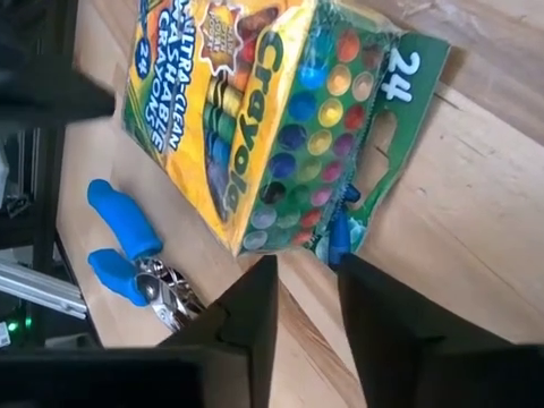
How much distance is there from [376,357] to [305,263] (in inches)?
2.90

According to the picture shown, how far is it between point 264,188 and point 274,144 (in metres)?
0.014

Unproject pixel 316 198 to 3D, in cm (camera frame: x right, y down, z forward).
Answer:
(1.4, -0.2, 11.9)

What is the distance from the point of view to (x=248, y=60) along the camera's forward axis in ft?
0.353

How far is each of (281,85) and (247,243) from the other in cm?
5.1

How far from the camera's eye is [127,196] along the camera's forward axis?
26.4 cm

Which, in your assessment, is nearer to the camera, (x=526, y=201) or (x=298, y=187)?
(x=526, y=201)

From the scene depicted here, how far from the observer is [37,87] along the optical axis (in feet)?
0.484

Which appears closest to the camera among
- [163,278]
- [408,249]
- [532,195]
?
[532,195]

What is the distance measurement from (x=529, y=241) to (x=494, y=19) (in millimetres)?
56

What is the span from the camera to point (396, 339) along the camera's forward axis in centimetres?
6.6

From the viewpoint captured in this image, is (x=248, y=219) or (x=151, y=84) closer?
(x=248, y=219)

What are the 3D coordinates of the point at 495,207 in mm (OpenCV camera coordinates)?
(58, 1, 94)

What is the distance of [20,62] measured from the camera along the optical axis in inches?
5.82

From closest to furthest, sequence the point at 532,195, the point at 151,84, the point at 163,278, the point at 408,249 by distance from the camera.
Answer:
the point at 532,195
the point at 408,249
the point at 151,84
the point at 163,278

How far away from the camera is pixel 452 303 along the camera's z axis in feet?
0.345

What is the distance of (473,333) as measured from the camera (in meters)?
0.060

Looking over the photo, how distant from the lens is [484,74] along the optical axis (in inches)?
3.66

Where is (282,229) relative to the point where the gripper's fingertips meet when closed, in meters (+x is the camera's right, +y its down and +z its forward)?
(-0.008, -0.011, 0.011)

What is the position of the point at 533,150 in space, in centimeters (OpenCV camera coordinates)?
(6.3, -1.3, 8.7)

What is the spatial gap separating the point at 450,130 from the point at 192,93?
8.6 centimetres

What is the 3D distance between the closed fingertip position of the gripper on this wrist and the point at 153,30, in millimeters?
111

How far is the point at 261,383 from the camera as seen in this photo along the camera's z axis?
69mm

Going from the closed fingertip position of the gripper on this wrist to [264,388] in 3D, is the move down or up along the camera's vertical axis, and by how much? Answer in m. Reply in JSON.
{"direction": "down", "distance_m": 0.019}

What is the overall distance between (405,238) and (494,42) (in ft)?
0.191

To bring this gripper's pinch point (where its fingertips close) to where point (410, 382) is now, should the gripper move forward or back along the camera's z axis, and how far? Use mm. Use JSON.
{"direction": "back", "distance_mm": 48}

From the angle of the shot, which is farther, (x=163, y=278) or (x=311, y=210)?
(x=163, y=278)
